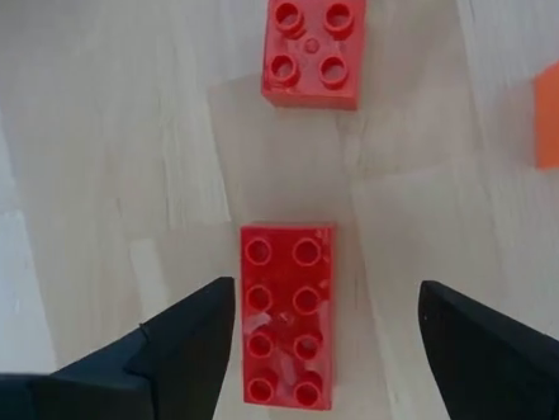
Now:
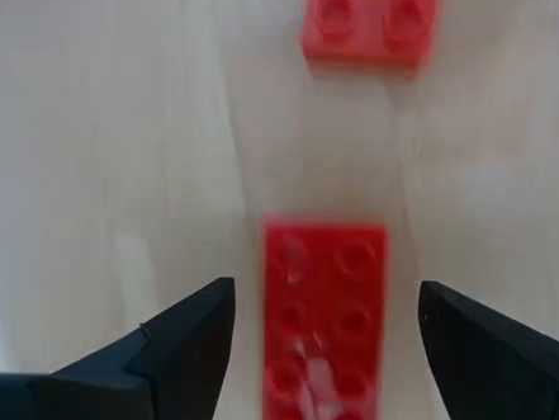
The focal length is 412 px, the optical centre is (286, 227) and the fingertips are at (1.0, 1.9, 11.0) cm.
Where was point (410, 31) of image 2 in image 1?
[341, 75]
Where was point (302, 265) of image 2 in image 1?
[267, 262]
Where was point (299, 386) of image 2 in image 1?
[271, 352]
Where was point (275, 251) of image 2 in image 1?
[248, 249]
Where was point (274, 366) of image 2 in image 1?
[250, 337]
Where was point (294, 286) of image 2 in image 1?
[263, 277]
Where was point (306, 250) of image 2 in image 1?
[271, 248]
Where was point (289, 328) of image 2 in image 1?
[260, 309]
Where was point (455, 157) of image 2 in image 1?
[391, 172]
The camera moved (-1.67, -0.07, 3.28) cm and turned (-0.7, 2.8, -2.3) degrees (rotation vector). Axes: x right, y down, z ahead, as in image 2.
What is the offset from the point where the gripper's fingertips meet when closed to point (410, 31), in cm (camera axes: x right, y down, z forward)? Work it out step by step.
Same point in image 1: (341, 75)
Lens distortion: small
With the camera's turn undone = (341, 75) rotated by (0.7, -2.8, 2.3) degrees = (327, 72)
Parallax in x = 327 - 410 = -83 px
Pixels from centre = 327 - 286 = 41 px
Depth = (focal length * move right - pixels from centre * move ahead) / parallax = (412 * (-1.67) - 41 * 3.28) / (-83) = (-688.04 - 134.48) / (-83) = -822.52 / (-83) = 9.9 cm
Right of the camera = (x - centre x) * depth / focal length = (410 - 286) * 9.9 / 412 = 3.0 cm
Down from the camera = (y - centre y) * depth / focal length = (31 - 227) * 9.9 / 412 = -4.7 cm
Offset = (right, down, depth) - fingertips = (3.0, -4.7, 9.9) - (1.0, 1.9, 11.0) = (2.0, -6.6, -1.1) cm
Would closing now pinch that exact spot? no
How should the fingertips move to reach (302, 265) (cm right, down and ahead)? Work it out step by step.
Same point in image 1: (267, 262)
Lens distortion: small
With the camera's turn undone = (267, 262) rotated by (0.7, -2.8, 2.3) degrees = (245, 256)
Parallax in x = 245 - 302 = -57 px
Pixels from centre = 245 - 286 = -41 px
Depth = (focal length * move right - pixels from centre * move ahead) / parallax = (412 * (-1.67) - (-41) * 3.28) / (-57) = (-688.04 - (-134.48)) / (-57) = -553.56 / (-57) = 9.7 cm
Right of the camera = (x - centre x) * depth / focal length = (302 - 286) * 9.7 / 412 = 0.4 cm
Down from the camera = (y - centre y) * depth / focal length = (265 - 227) * 9.7 / 412 = 0.9 cm
Offset = (right, down, depth) - fingertips = (0.4, 0.9, 9.7) - (1.0, 1.9, 11.0) = (-0.6, -1.0, -1.3) cm
Would closing now pinch that exact spot? maybe
